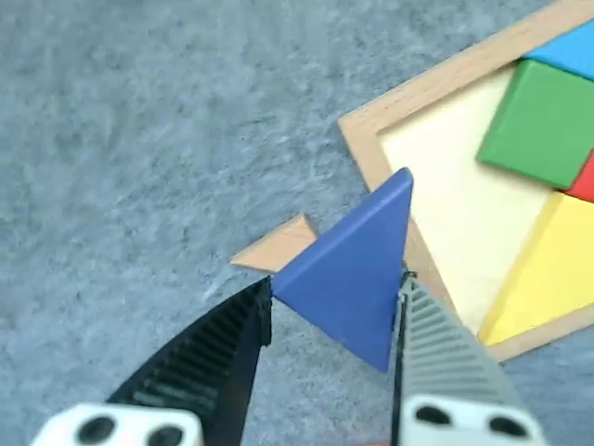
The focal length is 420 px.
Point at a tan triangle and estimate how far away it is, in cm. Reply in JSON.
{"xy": [281, 245], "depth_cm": 16.2}
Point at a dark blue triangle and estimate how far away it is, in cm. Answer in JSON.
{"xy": [341, 283], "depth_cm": 11.3}
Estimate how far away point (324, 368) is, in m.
0.192
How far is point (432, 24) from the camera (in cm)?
14.1
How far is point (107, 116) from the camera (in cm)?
15.5
